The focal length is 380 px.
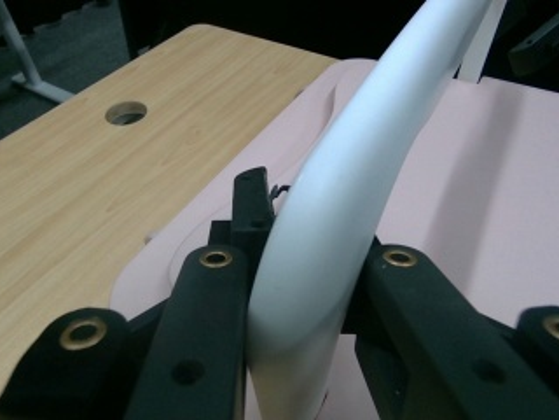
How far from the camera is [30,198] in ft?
1.13

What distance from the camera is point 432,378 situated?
5.5 cm

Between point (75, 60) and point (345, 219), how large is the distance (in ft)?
6.85

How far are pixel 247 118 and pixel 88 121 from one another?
0.607 feet

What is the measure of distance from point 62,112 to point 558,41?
0.47 metres

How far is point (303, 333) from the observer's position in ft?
0.24

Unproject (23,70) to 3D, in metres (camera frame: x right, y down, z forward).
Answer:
(-1.064, -0.578, 1.496)

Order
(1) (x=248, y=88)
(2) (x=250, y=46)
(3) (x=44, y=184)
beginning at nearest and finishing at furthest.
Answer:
(3) (x=44, y=184), (1) (x=248, y=88), (2) (x=250, y=46)

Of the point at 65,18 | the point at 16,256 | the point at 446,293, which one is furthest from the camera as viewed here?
the point at 65,18

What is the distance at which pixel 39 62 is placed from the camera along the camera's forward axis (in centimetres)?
173.4

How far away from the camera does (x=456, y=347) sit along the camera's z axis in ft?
0.19

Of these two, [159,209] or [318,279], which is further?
[159,209]

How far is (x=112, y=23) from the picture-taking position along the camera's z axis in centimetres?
202.6

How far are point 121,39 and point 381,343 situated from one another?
2210 mm

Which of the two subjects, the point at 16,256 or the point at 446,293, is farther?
the point at 16,256

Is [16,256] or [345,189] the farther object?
[16,256]

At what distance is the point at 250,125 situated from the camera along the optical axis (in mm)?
431

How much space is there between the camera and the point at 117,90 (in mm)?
471

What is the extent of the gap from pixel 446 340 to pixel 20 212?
0.38 meters

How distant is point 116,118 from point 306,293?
0.43m

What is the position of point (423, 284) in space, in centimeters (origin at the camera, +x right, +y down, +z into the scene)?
(2.7, 1.4, 7.3)

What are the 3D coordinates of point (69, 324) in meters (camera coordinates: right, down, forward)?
(-0.036, 0.019, 0.062)

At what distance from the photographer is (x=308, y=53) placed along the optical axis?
0.55 metres
